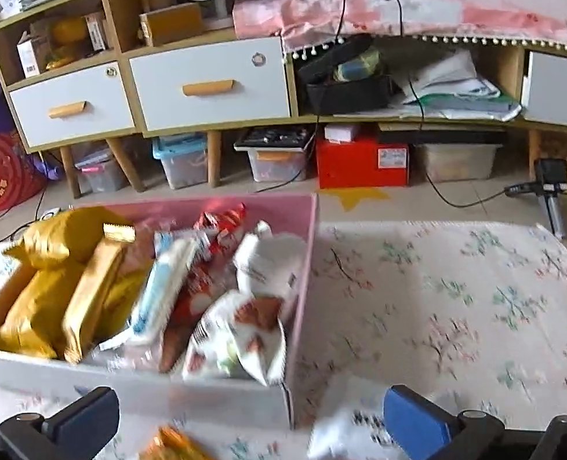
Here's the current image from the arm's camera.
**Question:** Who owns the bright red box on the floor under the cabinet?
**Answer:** I can't tell from the photo who owns the red box.

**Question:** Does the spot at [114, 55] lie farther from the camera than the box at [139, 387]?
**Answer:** yes

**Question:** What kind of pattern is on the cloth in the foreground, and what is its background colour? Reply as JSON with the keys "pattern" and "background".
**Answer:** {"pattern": "floral", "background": "white"}

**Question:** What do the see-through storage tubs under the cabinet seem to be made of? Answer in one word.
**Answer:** Plastic

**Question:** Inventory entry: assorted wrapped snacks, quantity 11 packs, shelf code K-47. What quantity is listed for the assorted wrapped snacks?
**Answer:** 11 packs

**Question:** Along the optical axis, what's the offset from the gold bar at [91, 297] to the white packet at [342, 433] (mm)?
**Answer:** -62

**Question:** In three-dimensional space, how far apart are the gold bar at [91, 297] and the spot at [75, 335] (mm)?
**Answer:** 29

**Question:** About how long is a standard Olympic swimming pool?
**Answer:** A standard Olympic swimming pool is 50 metres long.

